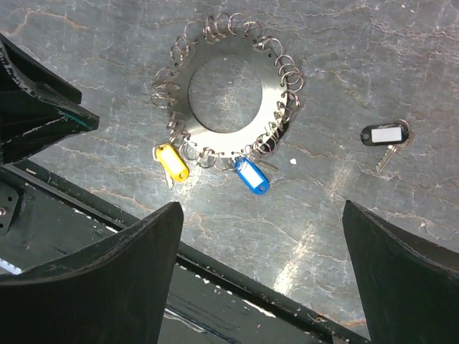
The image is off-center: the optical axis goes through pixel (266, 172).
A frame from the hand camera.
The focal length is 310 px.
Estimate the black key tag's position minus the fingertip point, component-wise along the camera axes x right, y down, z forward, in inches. (5.1, -2.3, 6.9)
